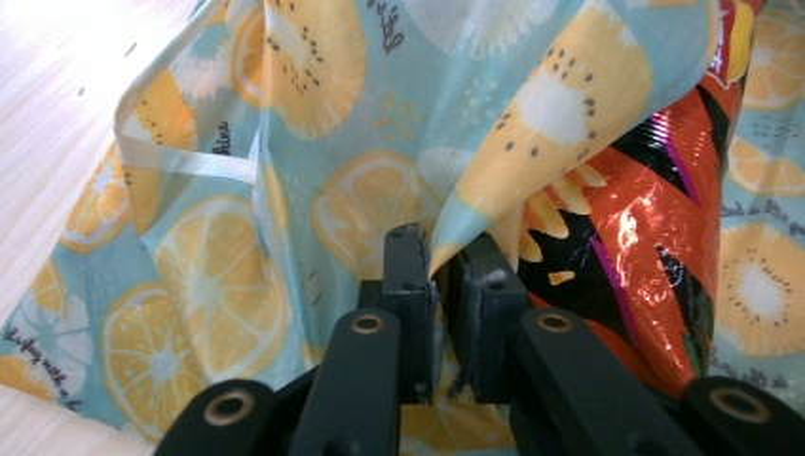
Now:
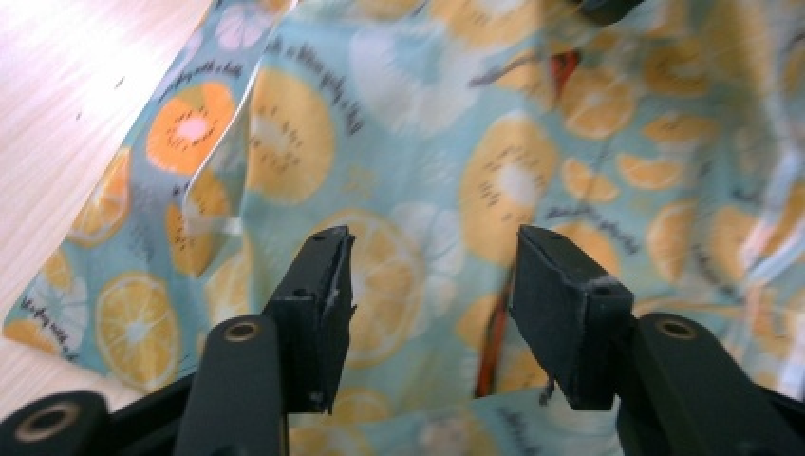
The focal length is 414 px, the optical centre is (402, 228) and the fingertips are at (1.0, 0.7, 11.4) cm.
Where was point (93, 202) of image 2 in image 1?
[97, 191]
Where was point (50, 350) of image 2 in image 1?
[44, 395]
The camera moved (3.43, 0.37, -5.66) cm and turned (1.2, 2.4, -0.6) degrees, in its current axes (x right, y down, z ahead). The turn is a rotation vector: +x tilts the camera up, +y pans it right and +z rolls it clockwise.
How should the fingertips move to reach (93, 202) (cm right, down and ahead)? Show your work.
Same point in image 1: (97, 191)
Lens distortion: small
With the camera's turn undone = (97, 191) rotated by (-1.2, -2.4, 0.6) degrees = (70, 195)
Parallax in x = 70 - 93 = -23 px
Pixels from centre = 70 - 402 = -332 px
Depth = (focal length * move right - pixels from centre * move ahead) / parallax = (414 * 3.43 - (-332) * (-5.66)) / (-23) = (1420.02 - 1879.12) / (-23) = -459.1 / (-23) = 20.0 cm
Right of the camera: about -15.1 cm
Down from the camera: about -1.3 cm
Offset = (right, down, depth) - fingertips = (-15.1, -1.3, 20.0) - (1.0, 0.7, 11.4) = (-16.1, -2.0, 8.6) cm
If I closed now, would that point be between the fingertips? no
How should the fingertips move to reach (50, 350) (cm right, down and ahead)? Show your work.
Same point in image 1: (44, 395)
Lens distortion: small
With the camera's turn undone = (44, 395) rotated by (-1.2, -2.4, 0.6) degrees = (7, 408)
Parallax in y = 408 - 350 = 58 px
Pixels from centre = 408 - 228 = 180 px
Depth = (focal length * move down - pixels from centre * move ahead) / parallax = (414 * 0.37 - 180 * (-5.66)) / 58 = (153.18 - (-1018.8)) / 58 = 1171.98 / 58 = 20.2 cm
Right of the camera: about -17.4 cm
Down from the camera: about 6.0 cm
Offset = (right, down, depth) - fingertips = (-17.4, 6.0, 20.2) - (1.0, 0.7, 11.4) = (-18.4, 5.3, 8.8) cm
If I closed now, would that point be between the fingertips? no
